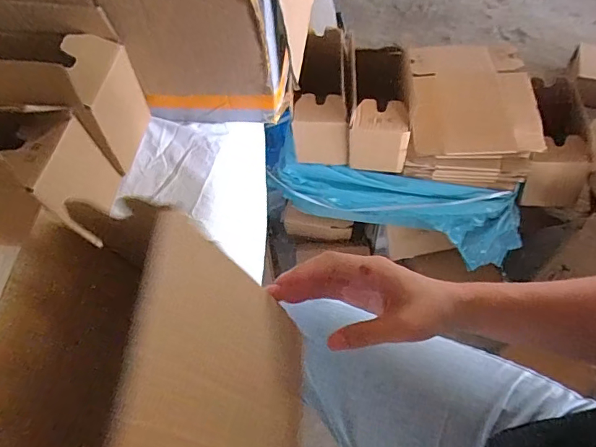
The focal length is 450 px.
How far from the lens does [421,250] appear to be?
1016 millimetres

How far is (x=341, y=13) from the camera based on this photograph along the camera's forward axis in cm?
165.5

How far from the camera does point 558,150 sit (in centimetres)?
76.0

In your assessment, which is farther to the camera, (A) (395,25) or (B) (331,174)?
(A) (395,25)

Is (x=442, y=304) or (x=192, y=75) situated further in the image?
(x=192, y=75)

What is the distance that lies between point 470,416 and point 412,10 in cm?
165.4

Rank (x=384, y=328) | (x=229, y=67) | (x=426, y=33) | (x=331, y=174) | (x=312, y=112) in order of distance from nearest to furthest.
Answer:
1. (x=384, y=328)
2. (x=229, y=67)
3. (x=312, y=112)
4. (x=331, y=174)
5. (x=426, y=33)

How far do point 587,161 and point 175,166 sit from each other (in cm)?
66.7

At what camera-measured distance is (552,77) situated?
1465 mm

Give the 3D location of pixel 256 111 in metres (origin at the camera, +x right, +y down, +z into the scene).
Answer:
(-0.052, -0.140, 0.563)

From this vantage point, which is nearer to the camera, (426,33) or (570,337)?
(570,337)

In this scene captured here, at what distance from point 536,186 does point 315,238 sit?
19.52 inches

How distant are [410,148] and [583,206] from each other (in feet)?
1.15

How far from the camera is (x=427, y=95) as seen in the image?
2.593 feet

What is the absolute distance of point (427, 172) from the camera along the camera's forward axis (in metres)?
0.79

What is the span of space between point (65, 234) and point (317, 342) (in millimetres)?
360

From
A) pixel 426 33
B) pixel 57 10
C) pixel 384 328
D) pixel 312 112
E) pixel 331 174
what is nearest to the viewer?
pixel 384 328

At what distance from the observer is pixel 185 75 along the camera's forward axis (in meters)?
0.50

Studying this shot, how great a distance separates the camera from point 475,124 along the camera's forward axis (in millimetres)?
763

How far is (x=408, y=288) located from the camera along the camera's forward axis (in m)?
0.35

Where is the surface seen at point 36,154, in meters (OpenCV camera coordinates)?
(-0.230, -0.061, 0.398)

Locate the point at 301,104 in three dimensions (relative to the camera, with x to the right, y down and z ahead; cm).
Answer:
(0.5, -19.1, 72.7)

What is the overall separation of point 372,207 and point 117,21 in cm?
54.3
